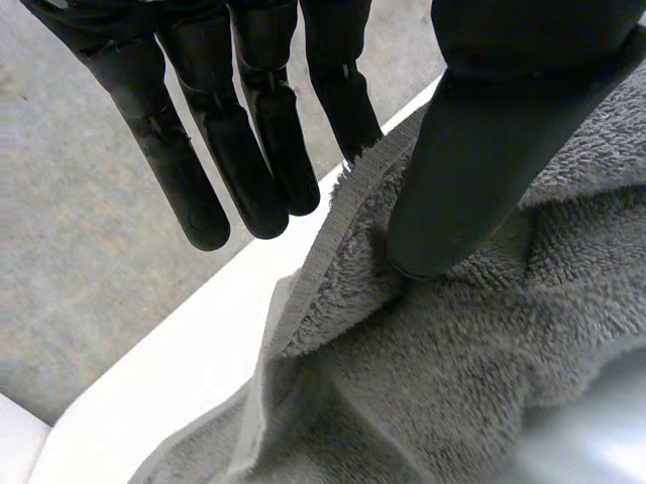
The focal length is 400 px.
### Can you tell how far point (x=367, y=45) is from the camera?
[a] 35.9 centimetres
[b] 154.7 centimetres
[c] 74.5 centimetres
[c] 74.5 centimetres

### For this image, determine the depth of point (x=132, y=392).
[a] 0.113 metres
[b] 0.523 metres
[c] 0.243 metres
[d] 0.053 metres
[b] 0.523 metres

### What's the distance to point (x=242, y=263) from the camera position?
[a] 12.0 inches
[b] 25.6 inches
[b] 25.6 inches

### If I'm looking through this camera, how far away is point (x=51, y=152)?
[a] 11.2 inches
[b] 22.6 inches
[b] 22.6 inches

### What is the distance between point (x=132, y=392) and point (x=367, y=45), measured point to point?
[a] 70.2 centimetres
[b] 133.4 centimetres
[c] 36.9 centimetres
[a] 70.2 centimetres

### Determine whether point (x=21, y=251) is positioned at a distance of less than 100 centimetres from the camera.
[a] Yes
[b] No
[a] Yes

